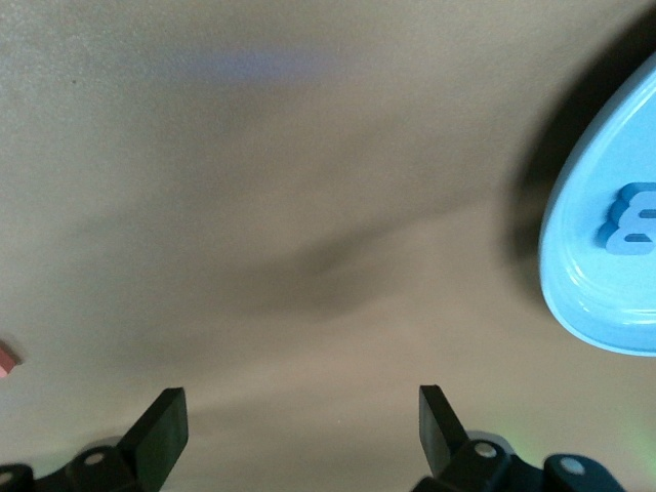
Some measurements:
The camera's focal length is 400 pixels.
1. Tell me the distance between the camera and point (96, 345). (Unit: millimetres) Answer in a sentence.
I'd estimate 236mm.
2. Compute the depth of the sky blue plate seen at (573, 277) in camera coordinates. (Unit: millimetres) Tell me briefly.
Maybe 197mm.
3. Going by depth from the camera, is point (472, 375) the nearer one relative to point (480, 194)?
No
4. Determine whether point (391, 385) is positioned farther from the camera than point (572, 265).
Yes
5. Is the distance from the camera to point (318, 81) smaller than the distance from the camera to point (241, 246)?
Yes
